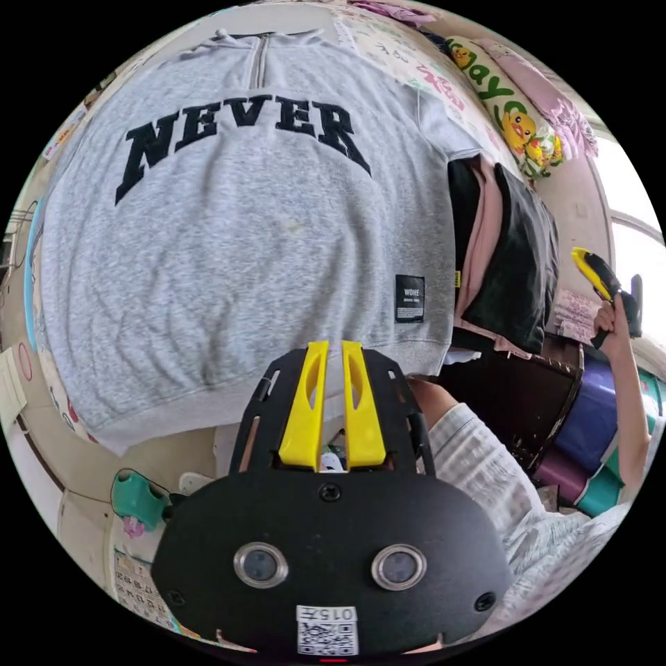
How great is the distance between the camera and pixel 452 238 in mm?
269

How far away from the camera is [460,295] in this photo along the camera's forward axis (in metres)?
0.288

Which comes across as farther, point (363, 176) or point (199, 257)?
point (363, 176)

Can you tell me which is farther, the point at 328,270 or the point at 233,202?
the point at 328,270

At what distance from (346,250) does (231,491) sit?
0.233 meters

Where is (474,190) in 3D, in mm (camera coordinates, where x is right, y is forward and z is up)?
(240, 220, 255)

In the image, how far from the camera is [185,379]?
173 mm

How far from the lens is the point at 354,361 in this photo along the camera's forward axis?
0.344 feet

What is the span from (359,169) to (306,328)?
22.1 centimetres

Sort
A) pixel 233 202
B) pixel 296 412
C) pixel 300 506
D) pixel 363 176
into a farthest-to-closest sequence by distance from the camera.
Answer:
1. pixel 363 176
2. pixel 233 202
3. pixel 296 412
4. pixel 300 506

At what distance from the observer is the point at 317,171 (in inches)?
6.91

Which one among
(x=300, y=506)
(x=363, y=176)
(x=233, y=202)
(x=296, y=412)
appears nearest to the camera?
(x=300, y=506)

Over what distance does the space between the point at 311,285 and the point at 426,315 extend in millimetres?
197

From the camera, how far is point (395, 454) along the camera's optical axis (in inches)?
2.38

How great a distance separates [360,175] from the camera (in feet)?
0.652

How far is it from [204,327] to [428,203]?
37.0cm

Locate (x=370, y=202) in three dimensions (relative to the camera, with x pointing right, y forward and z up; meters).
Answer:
(0.045, 0.209, 0.174)

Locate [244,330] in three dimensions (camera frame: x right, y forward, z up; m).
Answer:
(-0.093, 0.188, 0.009)

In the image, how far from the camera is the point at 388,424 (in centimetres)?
7.1

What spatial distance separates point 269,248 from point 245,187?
0.073 meters

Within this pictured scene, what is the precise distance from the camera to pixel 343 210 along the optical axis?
20.1cm

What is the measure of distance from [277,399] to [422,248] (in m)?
0.307
